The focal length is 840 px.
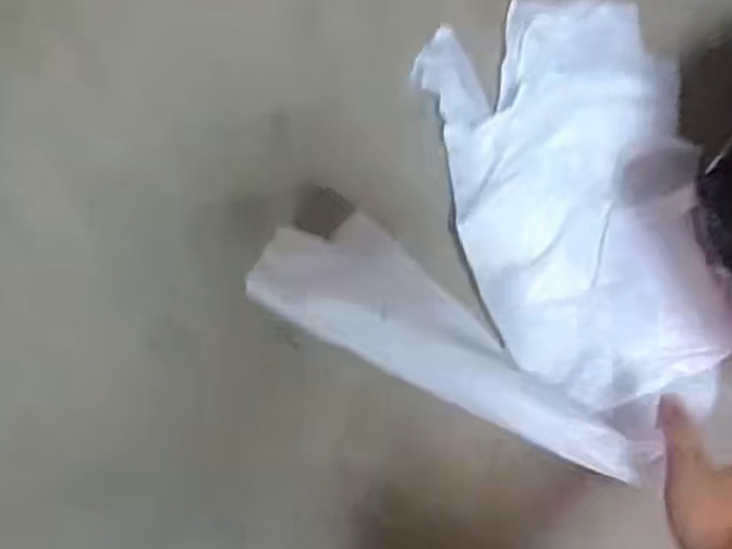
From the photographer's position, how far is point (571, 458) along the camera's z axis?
0.568 m

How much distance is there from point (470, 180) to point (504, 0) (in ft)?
0.476

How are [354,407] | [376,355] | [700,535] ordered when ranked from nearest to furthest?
[700,535], [376,355], [354,407]

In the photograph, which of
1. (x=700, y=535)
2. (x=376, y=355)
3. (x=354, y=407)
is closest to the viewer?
(x=700, y=535)

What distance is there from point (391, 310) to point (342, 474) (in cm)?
16.7

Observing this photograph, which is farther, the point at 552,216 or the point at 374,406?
the point at 374,406

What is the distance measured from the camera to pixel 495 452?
69.4 centimetres

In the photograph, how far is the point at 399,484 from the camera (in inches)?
27.86

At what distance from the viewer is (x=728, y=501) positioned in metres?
0.442

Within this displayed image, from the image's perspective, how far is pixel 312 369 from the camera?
0.682 m

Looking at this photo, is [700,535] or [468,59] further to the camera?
[468,59]

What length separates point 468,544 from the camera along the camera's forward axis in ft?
2.327

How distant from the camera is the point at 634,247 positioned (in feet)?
2.008

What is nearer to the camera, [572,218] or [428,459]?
[572,218]

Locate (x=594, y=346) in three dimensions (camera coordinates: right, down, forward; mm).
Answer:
(166, 53, 608)

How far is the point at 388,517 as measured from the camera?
71.2 centimetres

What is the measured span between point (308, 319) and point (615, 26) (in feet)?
1.045

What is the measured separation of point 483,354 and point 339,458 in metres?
0.165

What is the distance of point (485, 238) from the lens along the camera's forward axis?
627 mm

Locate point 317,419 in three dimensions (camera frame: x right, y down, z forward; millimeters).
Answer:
(-40, 119, 691)

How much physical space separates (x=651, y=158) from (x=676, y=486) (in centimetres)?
25.2

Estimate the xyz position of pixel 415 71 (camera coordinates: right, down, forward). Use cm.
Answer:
(3.9, -15.8, 65.3)

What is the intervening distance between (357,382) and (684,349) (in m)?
0.253
